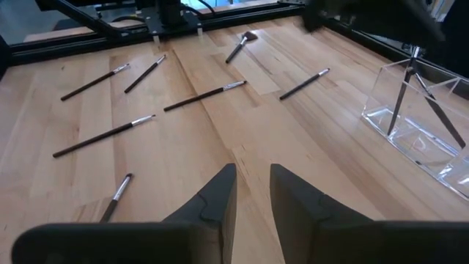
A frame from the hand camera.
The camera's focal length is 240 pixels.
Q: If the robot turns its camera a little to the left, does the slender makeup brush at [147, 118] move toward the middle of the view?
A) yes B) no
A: A) yes
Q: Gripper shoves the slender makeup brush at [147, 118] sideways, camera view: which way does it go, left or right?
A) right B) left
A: B) left
